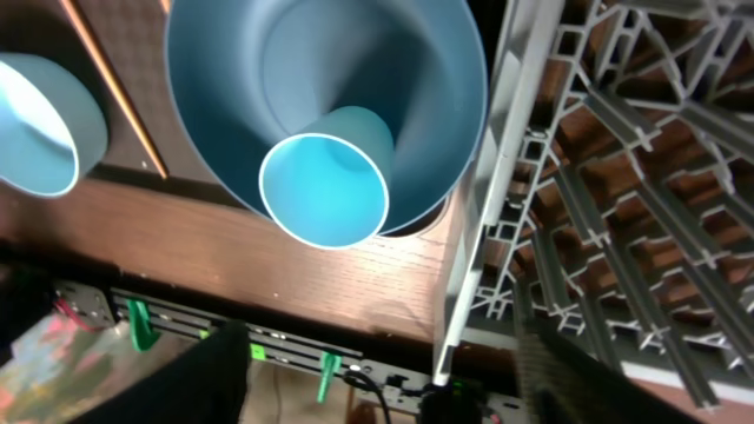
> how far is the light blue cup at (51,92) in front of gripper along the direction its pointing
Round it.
Approximately 9 in.
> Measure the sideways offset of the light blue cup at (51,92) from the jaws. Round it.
It's 9 in to the left.
